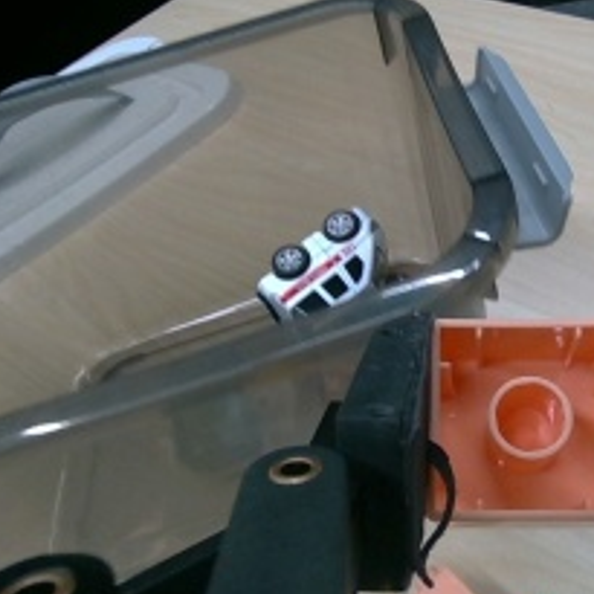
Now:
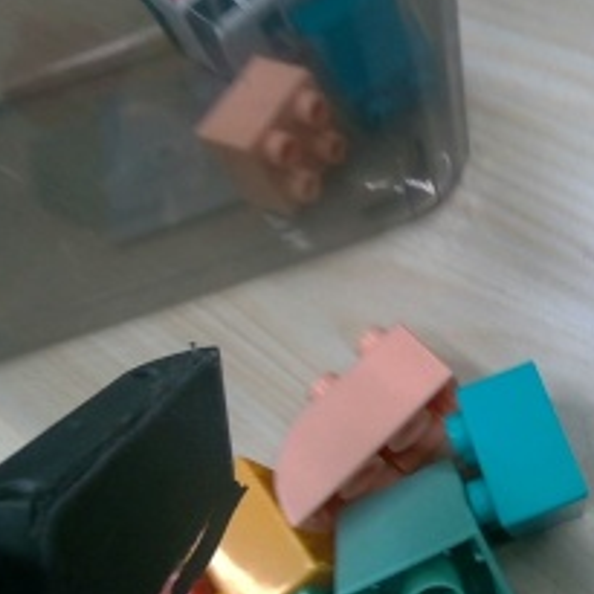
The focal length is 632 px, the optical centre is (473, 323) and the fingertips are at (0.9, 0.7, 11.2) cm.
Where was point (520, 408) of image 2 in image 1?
out of view
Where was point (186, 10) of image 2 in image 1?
[292, 308]
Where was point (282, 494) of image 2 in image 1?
out of view
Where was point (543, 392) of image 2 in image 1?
out of view
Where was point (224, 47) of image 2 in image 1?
[314, 333]
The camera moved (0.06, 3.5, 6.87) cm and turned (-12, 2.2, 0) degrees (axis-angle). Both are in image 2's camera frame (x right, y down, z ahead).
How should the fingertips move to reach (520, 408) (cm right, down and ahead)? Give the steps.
In image 1: out of view, so can't triangulate
Depth ≈ 13.7 cm
Right of the camera = (x - centre x) * depth / focal length = (520 - 473) * 13.7 / 632 = 1.0 cm
Down from the camera = (y - centre y) * depth / focal length = (408 - 323) * 13.7 / 632 = 1.8 cm
From the fingertips = (right, down, depth) - fingertips = (1.0, 1.8, 13.7) - (0.9, 0.7, 11.2) = (0.1, 1.1, 2.5) cm
If I closed now, would that point be between the fingertips? no
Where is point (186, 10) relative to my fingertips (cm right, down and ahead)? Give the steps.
In image 1: (292, 308)
Lens distortion: small
Without the rotation = (292, 308) rotated by (12, -2.2, 0) degrees = (260, 172)
Parallax in y = 172 - 10 = 162 px
Pixels from centre = 172 - 323 = -151 px
Depth = (focal length * move down - pixels from centre * move ahead) / parallax = (632 * 3.5 - (-151) * 6.87) / 162 = (2212 - (-1037.37)) / 162 = 3249.37 / 162 = 20.1 cm
Right of the camera ≈ -9.2 cm
Down from the camera ≈ -10.1 cm
From the fingertips = (right, down, depth) - fingertips = (-9.2, -10.1, 20.1) - (0.9, 0.7, 11.2) = (-10.1, -10.8, 8.9) cm
If I closed now, would that point be between the fingertips? no
